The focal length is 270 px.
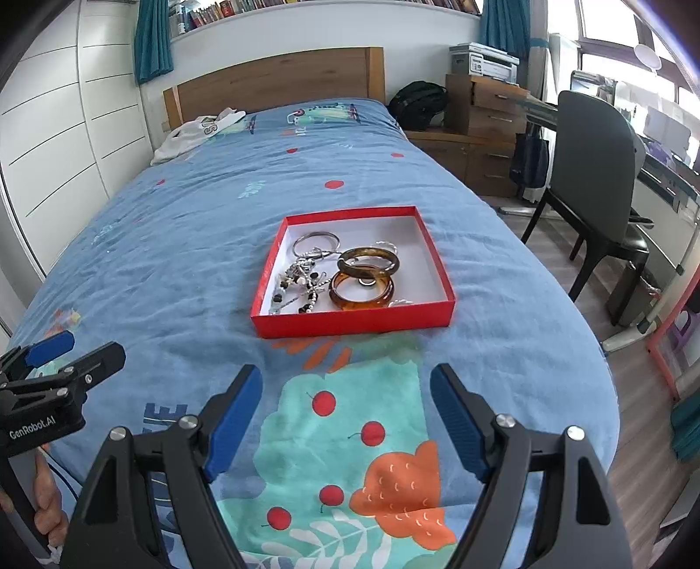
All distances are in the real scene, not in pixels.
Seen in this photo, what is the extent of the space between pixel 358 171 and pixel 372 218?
0.289m

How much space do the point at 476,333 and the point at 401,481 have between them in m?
0.164

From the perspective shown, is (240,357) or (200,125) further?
(200,125)

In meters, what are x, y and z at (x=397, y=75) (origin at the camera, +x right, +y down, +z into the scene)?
(0.344, -1.475, 1.339)

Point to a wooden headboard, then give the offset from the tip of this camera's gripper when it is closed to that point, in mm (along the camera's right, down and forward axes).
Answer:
(271,83), offset (-488, -1422, 1185)

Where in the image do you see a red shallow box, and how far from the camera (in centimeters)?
[355, 322], 25.9 centimeters

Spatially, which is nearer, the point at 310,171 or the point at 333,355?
the point at 333,355

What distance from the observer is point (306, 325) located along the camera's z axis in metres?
0.262

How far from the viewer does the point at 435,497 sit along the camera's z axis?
0.155 meters

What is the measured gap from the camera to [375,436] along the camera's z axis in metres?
0.197

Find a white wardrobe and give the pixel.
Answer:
[53,131]

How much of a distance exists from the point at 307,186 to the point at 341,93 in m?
1.365

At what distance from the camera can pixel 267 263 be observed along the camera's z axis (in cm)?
32.0

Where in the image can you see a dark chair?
(595, 175)

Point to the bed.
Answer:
[219, 245]

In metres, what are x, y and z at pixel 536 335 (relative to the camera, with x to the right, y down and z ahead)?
(0.212, 0.046, 0.243)

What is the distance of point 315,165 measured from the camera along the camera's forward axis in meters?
0.672

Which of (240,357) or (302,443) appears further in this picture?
(240,357)

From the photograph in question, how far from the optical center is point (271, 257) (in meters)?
0.335

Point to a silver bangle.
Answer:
[316,242]

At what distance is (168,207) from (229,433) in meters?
0.725

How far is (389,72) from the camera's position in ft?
4.339

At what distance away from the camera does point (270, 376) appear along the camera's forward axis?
0.245 meters
